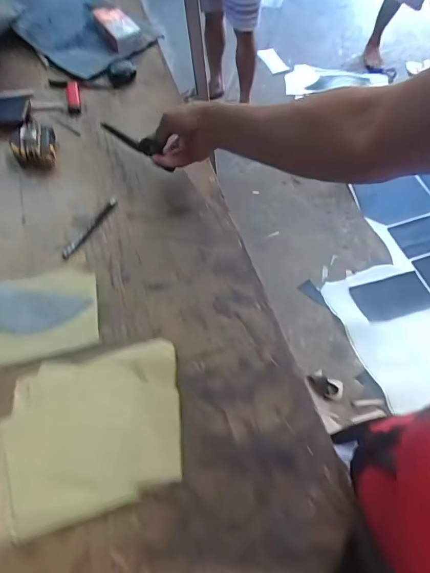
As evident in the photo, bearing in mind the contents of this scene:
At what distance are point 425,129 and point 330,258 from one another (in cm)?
138.8

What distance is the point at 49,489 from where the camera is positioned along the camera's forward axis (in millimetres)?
416

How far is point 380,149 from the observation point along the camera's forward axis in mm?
318

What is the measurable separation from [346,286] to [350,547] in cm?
125.4

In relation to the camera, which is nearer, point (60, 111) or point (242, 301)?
point (242, 301)

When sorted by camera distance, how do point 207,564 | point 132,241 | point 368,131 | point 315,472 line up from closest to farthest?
1. point 368,131
2. point 207,564
3. point 315,472
4. point 132,241

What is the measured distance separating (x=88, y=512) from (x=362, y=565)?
0.293m

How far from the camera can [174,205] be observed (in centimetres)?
62.5

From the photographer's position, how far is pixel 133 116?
2.391 ft

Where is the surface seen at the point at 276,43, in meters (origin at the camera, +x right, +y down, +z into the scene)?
(0.400, -1.574, 2.426)

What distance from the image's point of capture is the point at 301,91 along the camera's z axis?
219.4 centimetres

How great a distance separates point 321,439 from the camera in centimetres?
47.2

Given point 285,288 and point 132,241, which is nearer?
point 132,241

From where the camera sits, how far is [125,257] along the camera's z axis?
0.582 meters

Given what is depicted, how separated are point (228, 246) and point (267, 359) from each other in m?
0.188

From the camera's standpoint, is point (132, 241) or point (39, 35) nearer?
point (132, 241)

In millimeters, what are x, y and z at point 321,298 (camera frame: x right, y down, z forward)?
(433, 49, 1528)

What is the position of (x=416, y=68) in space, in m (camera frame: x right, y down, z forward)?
(1.194, -1.291, 2.214)

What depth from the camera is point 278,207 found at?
5.370ft

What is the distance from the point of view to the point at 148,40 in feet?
2.893

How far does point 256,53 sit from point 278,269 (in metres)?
1.443

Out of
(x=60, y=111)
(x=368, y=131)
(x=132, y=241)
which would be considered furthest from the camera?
(x=60, y=111)

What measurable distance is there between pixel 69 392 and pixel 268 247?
1.258 metres
